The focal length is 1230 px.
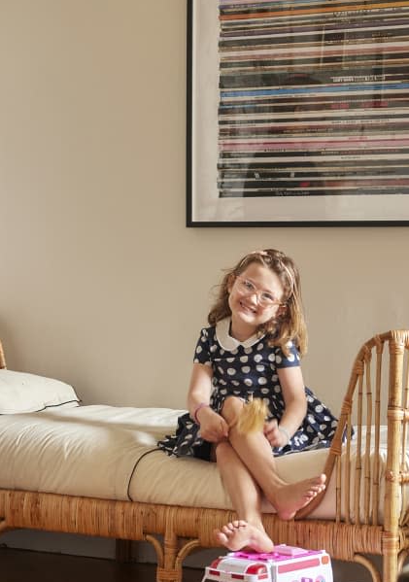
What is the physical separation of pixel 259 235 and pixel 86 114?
2.38 ft

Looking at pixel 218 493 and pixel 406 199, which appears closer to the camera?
pixel 218 493

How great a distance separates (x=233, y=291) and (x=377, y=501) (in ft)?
2.10

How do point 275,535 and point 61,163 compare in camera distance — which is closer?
point 275,535

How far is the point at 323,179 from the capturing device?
141 inches

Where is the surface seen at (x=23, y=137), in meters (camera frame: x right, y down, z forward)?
(-0.60, -0.51, 4.03)

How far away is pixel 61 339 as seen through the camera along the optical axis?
13.0 ft

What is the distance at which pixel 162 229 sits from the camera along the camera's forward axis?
3.82m

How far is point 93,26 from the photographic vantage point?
3.93m

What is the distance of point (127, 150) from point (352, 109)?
29.6 inches

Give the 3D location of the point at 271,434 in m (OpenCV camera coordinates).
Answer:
(0.16, 0.34, 2.94)

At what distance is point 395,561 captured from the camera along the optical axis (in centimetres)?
276

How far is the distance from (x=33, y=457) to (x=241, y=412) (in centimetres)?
60

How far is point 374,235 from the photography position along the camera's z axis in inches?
139

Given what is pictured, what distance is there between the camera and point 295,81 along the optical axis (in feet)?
11.8

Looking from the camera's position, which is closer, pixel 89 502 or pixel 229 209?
pixel 89 502

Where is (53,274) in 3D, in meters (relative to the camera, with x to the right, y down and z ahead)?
(-0.49, -0.05, 3.98)

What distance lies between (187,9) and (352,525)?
1734mm

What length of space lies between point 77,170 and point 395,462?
164cm

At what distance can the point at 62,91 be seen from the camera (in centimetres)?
397

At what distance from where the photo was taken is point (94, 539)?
379 centimetres
